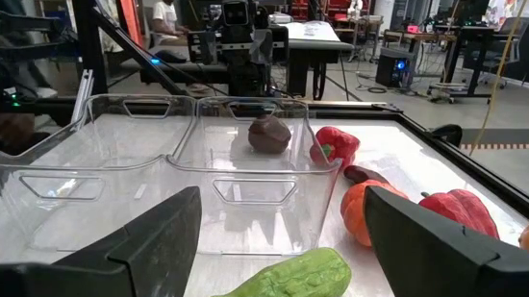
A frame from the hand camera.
Distance from the claw tips to the red bell pepper seen at (458, 205) is estimated at 0.296 m.
In this camera frame, the fingers aim at the green cucumber seen at (298, 285) once they move down.
Laterally, the green cucumber seen at (298, 285) lies away from the gripper tips by 0.025 m to the right.
Only counting the approach direction, the green cucumber seen at (298, 285) is forward of the fingertip plane by 0.095 m.
